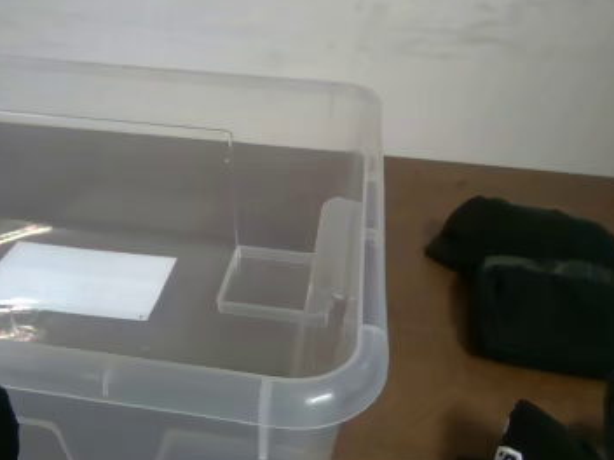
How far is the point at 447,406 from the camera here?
1.066ft

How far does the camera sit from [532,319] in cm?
35.9

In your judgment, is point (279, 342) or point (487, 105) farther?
point (487, 105)

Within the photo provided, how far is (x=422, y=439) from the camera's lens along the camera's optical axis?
0.999 ft

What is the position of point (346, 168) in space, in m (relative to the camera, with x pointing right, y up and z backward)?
(0.027, 0.043, -0.391)

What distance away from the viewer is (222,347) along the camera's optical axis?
0.349 m

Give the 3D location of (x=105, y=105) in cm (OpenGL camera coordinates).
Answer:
(-13.9, 8.6, -38.2)

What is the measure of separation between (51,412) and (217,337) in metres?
0.166

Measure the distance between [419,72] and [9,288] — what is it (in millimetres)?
427

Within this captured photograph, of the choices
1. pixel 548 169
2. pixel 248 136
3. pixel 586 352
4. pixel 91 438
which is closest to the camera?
pixel 91 438

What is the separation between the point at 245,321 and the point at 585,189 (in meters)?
0.404

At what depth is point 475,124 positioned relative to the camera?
60.3 centimetres

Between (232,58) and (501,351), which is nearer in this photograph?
(501,351)

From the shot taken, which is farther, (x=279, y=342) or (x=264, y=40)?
(x=264, y=40)

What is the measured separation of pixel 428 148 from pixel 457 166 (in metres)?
0.037

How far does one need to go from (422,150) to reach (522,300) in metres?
0.286

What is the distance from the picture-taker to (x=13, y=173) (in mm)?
421

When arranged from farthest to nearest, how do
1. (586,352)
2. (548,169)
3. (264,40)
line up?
(548,169) → (264,40) → (586,352)

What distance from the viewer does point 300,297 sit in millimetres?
396

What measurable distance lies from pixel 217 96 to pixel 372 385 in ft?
0.833

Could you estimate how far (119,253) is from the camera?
1.379ft

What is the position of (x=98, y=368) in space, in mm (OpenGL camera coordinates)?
(-65, -43, -175)

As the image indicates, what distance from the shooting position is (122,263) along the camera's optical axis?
0.410 m
